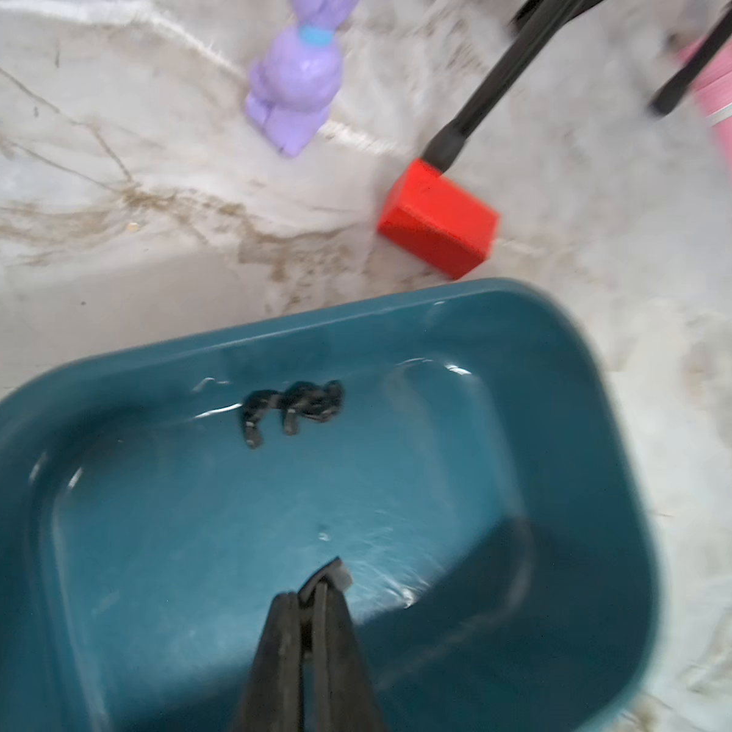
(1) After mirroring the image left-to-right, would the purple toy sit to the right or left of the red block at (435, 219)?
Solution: right
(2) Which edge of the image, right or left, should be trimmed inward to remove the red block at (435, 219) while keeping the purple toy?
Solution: right
